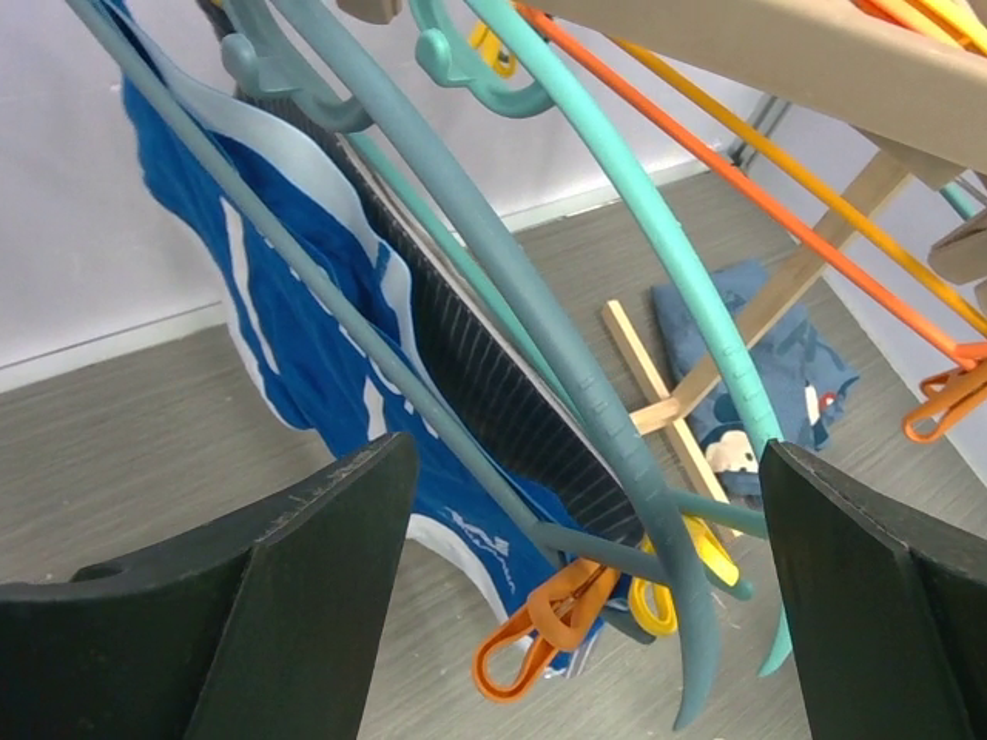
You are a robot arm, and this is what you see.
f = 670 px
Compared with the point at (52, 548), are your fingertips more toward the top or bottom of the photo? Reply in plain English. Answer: The fingertips are closer to the top edge than the point at (52, 548).
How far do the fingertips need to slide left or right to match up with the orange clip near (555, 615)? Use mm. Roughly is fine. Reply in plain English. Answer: Roughly 8 mm left for the orange clip near (555, 615).
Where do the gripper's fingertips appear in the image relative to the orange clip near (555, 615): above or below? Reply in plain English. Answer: In the image, the gripper's fingertips are above the orange clip near (555, 615).
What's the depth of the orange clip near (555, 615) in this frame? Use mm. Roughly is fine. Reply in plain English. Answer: Close to 187 mm.
